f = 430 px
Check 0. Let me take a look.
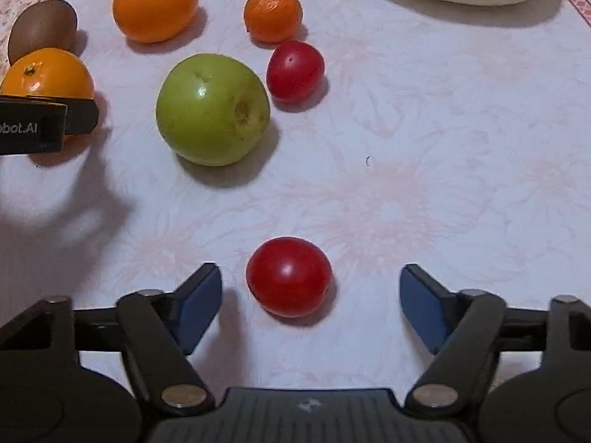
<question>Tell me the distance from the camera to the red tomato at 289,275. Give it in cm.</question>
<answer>15 cm</answer>
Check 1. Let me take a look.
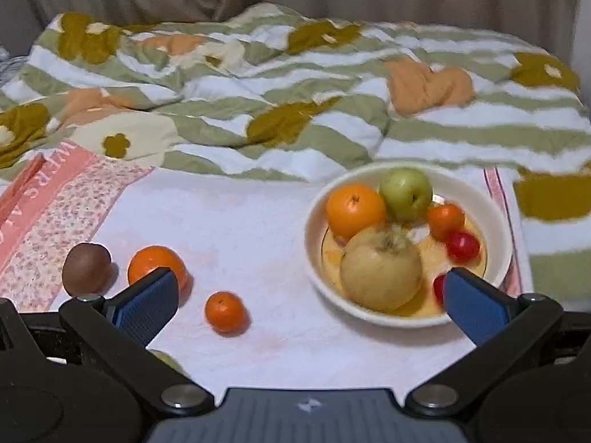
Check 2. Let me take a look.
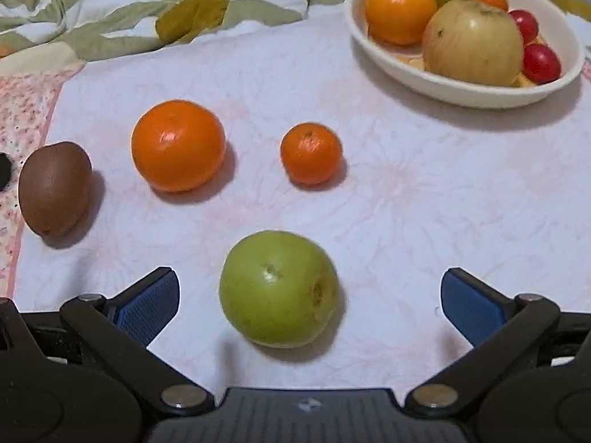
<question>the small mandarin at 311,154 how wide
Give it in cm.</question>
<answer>4 cm</answer>
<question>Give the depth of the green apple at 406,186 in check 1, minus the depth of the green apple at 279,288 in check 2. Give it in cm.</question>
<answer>25 cm</answer>
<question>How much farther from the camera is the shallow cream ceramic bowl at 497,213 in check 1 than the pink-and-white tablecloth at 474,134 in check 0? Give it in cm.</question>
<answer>17 cm</answer>
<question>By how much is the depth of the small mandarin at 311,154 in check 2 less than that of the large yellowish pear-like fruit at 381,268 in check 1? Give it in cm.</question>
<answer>9 cm</answer>
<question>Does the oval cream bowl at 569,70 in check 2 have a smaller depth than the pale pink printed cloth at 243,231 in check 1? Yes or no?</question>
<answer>Yes</answer>
